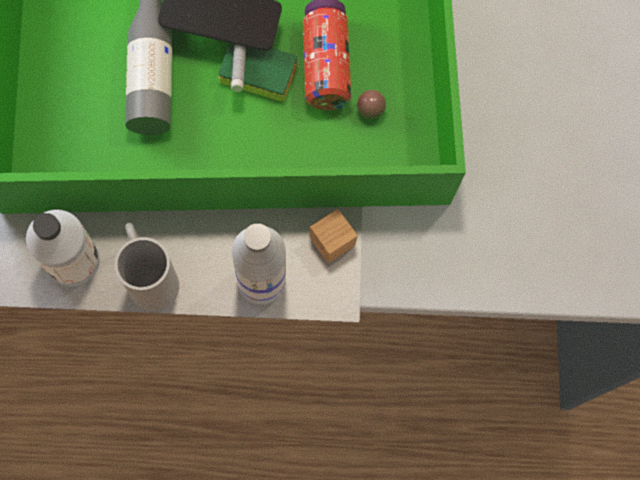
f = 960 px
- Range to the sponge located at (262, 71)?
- 4.3ft
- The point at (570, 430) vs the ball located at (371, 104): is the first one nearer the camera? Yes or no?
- no
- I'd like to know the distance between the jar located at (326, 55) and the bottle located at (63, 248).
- 1.4ft
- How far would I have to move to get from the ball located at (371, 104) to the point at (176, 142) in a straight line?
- 0.9ft
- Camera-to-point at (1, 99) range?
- 4.1ft
